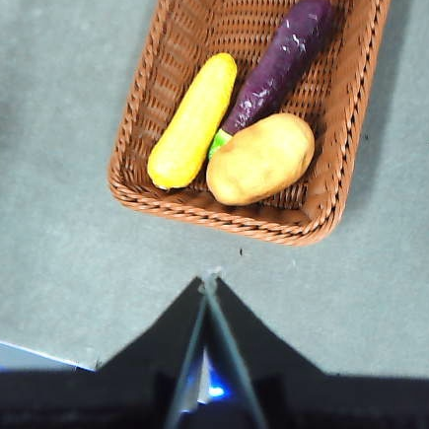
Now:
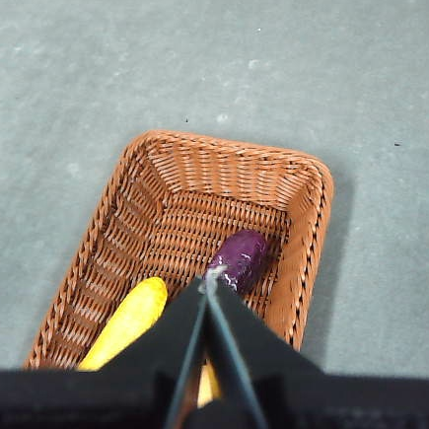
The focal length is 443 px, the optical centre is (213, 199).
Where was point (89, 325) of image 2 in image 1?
[167, 103]
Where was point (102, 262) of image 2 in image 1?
[172, 44]
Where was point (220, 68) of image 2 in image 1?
out of view
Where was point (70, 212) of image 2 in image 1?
[131, 14]
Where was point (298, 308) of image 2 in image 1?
[367, 54]
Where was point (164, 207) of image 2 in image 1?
out of view
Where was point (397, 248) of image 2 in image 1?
out of view
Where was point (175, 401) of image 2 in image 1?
on the gripper
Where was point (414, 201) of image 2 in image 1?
out of view
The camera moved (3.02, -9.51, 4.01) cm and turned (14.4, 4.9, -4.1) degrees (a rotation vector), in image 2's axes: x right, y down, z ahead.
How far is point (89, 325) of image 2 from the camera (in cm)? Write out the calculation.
Match in image 1: (167, 103)
Lens distortion: small
Corrected for the turn = (167, 103) rotated by (-14.4, -4.9, 4.1) degrees = (133, 211)
Disparity in y = 211 - 325 = -114 px
Pixels from centre = 211 - 199 = 12 px
Depth = (focal length · move down - pixels from centre · move ahead) / disparity = (443 · (-9.51) - 12 · 4.01) / (-114) = (-4212.93 - 48.12) / (-114) = -4261.05 / (-114) = 37.4 cm
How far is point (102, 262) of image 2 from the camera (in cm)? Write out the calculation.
Match in image 1: (172, 44)
Lens distortion: small
Corrected for the turn = (172, 44) rotated by (-14.4, -4.9, 4.1) degrees = (143, 156)
Disparity in y = 156 - 262 = -106 px
Pixels from centre = 156 - 199 = -43 px
Depth = (focal length · move down - pixels from centre · move ahead) / disparity = (443 · (-9.51) - (-43) · 4.01) / (-106) = (-4212.93 - (-172.43)) / (-106) = -4040.5 / (-106) = 38.1 cm
